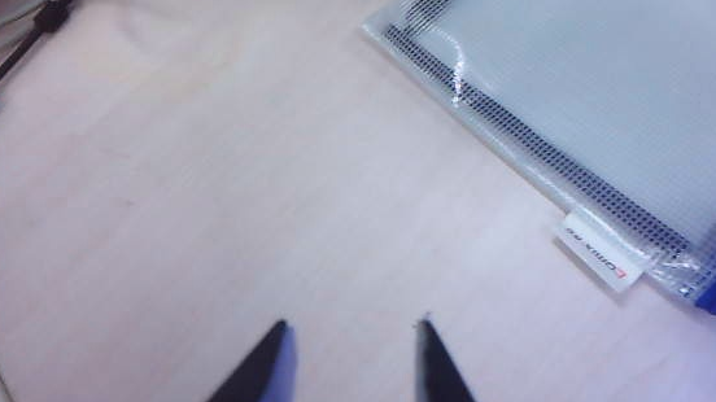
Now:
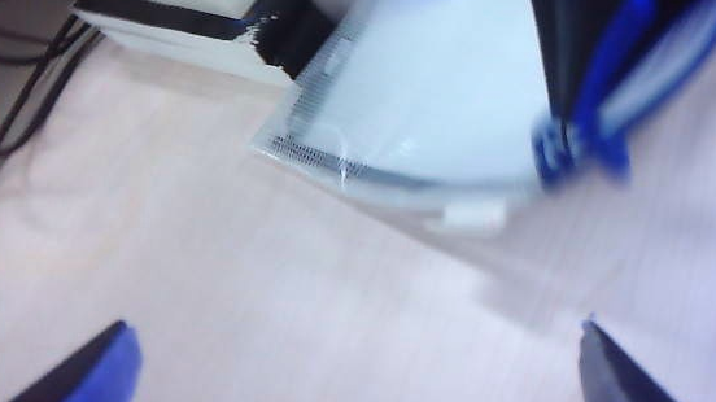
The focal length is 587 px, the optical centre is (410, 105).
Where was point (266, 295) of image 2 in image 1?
[348, 175]
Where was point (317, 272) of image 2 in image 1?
[403, 170]
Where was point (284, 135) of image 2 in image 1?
[400, 27]
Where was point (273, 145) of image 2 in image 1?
[387, 34]
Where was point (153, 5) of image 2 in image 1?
out of view
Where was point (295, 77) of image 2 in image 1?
out of view
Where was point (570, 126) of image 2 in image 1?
moved
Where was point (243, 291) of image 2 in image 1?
[326, 164]
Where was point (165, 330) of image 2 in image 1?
[242, 176]
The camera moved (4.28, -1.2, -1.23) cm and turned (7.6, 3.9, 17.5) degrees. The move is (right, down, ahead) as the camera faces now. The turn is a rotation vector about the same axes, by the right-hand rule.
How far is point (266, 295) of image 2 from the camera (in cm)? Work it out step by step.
In image 1: (348, 175)
Lens distortion: small
Without the rotation = (348, 175) rotated by (-7.6, -3.9, -17.5) degrees = (343, 278)
Shift in x = 343 - 266 = 77 px
Pixels from centre = 343 - 410 = -67 px
Depth = (focal length * move right - pixels from centre * move ahead) / shift = (587 * 4.28 - (-67) * (-1.23)) / 77 = (2512.36 - 82.41) / 77 = 2429.95 / 77 = 31.6 cm
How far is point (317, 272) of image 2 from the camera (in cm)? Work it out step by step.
In image 1: (403, 170)
Lens distortion: small
Without the rotation = (403, 170) rotated by (-7.6, -3.9, -17.5) degrees = (395, 255)
Shift in x = 395 - 317 = 78 px
Pixels from centre = 395 - 410 = -15 px
Depth = (focal length * move right - pixels from centre * move ahead) / shift = (587 * 4.28 - (-15) * (-1.23)) / 78 = (2512.36 - 18.45) / 78 = 2493.91 / 78 = 32.0 cm
